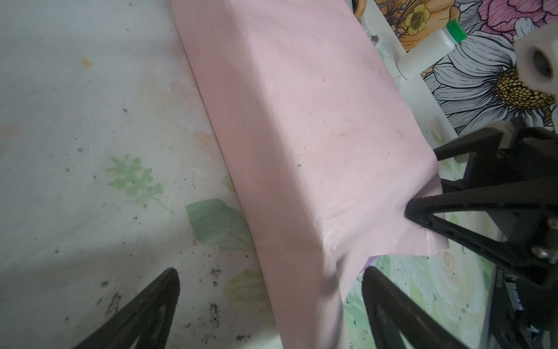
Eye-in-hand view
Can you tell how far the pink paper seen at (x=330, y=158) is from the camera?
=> 0.102 metres.
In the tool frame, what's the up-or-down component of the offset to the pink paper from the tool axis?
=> Up: 0.046 metres.
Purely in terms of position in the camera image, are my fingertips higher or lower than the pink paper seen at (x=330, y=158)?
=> Lower.
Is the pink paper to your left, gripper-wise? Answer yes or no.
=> No.
